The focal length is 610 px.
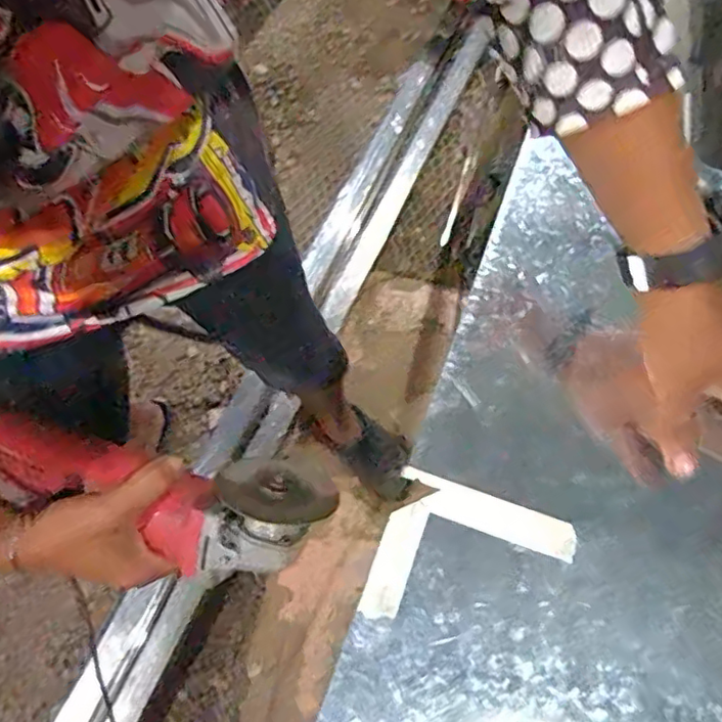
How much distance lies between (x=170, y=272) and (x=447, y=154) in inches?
44.76

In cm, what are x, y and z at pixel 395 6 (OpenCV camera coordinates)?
(9.3, -96.2, 166.1)

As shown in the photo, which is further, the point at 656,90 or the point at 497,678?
the point at 497,678

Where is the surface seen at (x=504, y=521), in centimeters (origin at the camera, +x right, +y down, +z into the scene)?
(9.9, 11.0, 41.9)

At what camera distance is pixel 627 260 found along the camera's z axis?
386mm

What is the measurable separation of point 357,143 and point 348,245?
0.951ft

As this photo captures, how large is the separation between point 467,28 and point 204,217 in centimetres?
132.0

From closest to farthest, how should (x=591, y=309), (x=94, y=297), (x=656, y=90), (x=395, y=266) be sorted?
(x=656, y=90) < (x=591, y=309) < (x=94, y=297) < (x=395, y=266)

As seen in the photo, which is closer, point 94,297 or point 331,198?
point 94,297

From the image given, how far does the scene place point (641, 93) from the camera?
1.028 ft

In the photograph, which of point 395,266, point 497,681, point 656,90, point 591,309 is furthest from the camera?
point 395,266

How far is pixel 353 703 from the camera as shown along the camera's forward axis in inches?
15.10

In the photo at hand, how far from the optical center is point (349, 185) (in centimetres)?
150.9

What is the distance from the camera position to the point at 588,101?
321 mm

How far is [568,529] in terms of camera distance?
16.40 inches

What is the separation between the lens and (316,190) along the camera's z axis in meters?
1.522

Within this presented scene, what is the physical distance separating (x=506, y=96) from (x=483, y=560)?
4.568ft

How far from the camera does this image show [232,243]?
23.47 inches

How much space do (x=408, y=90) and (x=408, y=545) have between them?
145.7 cm

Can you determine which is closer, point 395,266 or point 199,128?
point 199,128

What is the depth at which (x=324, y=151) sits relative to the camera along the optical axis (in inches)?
61.46

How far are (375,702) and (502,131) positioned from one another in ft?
4.780

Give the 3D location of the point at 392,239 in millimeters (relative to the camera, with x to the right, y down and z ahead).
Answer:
(76, -297, 1497)
